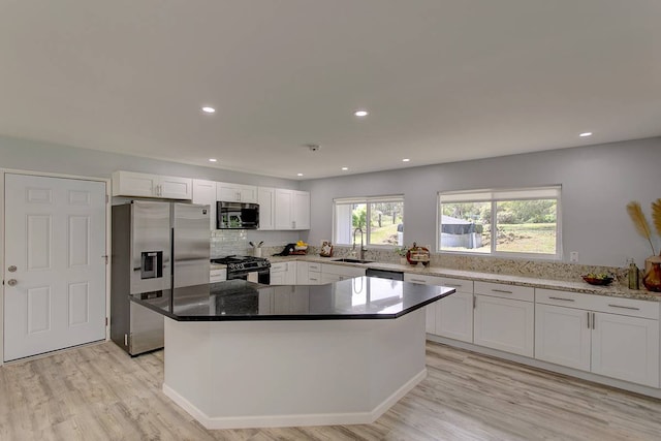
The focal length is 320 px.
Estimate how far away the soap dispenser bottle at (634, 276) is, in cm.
309.6
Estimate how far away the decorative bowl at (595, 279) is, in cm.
324.6
